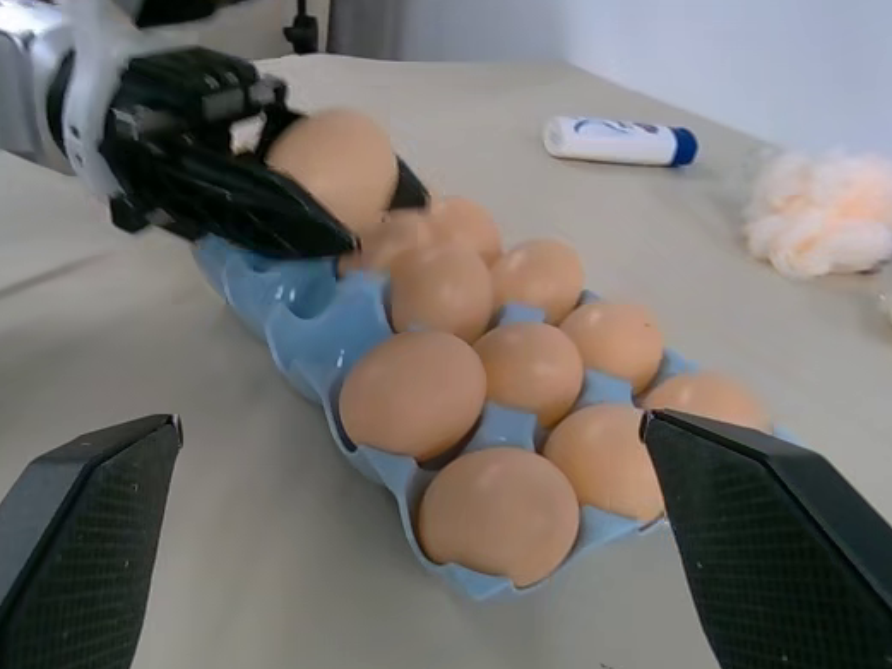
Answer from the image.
Edge to edge, the tan-orange egg at (533, 361) spans 0.038 m.
In camera coordinates, the light blue egg carton has a depth of 0.236 m.
